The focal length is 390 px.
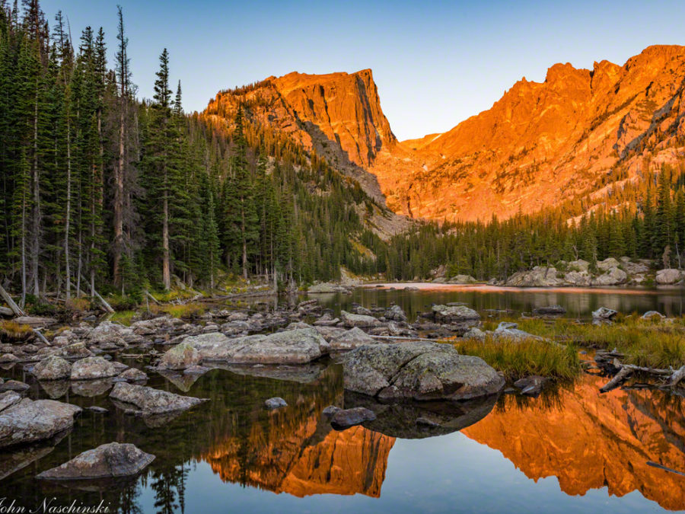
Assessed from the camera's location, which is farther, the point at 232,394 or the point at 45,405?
the point at 232,394

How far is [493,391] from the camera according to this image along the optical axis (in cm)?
1150

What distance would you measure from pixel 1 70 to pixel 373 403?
36.2 metres

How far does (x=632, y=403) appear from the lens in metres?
9.97

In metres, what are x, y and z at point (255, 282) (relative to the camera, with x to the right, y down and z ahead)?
(-13.92, 4.04, 63.74)

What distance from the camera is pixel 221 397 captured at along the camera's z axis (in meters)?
12.0

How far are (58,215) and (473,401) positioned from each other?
31429 millimetres

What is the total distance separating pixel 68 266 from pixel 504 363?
31.8 m

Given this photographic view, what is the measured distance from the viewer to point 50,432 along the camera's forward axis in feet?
28.9

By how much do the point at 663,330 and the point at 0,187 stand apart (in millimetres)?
42512

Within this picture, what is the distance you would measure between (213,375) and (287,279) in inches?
2407

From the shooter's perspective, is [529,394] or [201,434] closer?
[201,434]

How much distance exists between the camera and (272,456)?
26.2 ft

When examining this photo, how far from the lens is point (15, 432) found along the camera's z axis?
8.38 metres

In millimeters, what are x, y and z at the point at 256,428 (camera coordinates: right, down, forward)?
(-2040, 4110, 9509)

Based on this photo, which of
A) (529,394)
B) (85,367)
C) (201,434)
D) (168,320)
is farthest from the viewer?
(168,320)

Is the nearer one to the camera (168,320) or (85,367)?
(85,367)

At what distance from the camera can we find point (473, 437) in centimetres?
868

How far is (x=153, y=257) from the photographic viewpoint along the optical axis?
41.6 m

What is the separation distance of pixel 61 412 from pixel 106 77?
40786 millimetres

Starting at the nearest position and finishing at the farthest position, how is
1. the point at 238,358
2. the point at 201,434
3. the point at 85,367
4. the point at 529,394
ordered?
1. the point at 201,434
2. the point at 529,394
3. the point at 85,367
4. the point at 238,358

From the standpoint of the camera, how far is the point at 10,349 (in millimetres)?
19058

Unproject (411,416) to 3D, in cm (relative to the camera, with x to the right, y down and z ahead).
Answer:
(180, 413, 1009)
